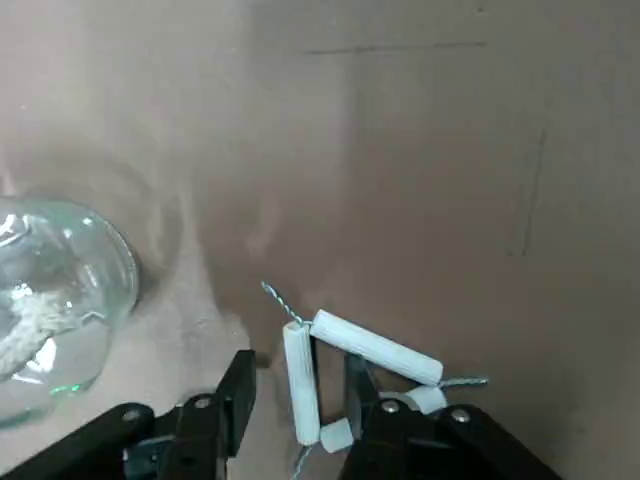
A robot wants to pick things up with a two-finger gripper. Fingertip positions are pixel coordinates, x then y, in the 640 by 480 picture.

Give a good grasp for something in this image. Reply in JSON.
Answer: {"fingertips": [[265, 373], [466, 384]]}

